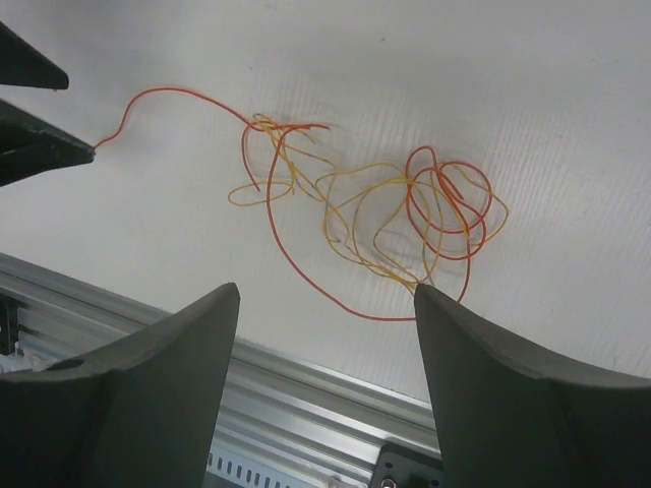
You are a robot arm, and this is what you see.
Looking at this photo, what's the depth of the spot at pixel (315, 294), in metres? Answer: From the lens, the spot at pixel (315, 294) is about 0.334 metres away.
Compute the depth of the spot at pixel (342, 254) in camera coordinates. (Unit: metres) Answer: The z-distance from the camera to the spot at pixel (342, 254) is 0.320 metres.
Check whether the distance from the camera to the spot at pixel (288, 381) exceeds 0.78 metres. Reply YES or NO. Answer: NO
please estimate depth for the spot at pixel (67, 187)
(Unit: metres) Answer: As far as I can tell, the spot at pixel (67, 187) is 0.371 metres from the camera.
